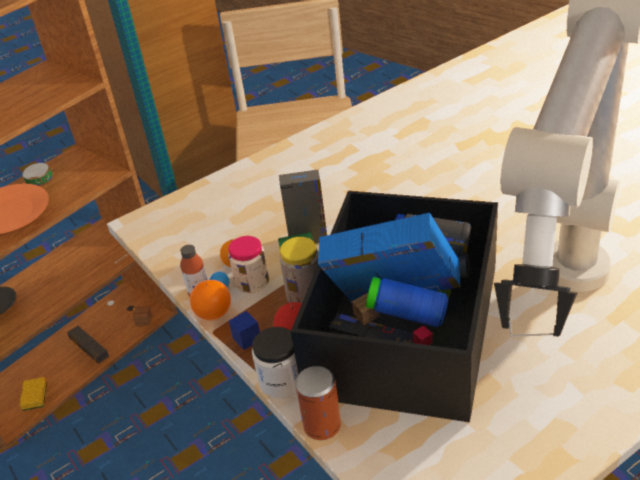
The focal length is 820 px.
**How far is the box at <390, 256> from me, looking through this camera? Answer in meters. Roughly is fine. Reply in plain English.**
Somewhere near 1.4 metres.

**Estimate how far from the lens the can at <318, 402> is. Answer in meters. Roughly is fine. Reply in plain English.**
1.3 metres.

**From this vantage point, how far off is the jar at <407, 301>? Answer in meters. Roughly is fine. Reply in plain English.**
The camera is 1.4 metres from the jar at <407, 301>.

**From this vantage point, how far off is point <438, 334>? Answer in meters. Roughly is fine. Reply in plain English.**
Estimated at 1.6 metres.

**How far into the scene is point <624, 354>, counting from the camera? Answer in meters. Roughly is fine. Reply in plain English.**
Roughly 1.5 metres from the viewpoint.

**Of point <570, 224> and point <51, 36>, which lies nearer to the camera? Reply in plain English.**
Point <570, 224>, by the look of it.

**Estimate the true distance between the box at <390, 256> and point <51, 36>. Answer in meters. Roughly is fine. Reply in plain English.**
I'd say 1.5 metres.

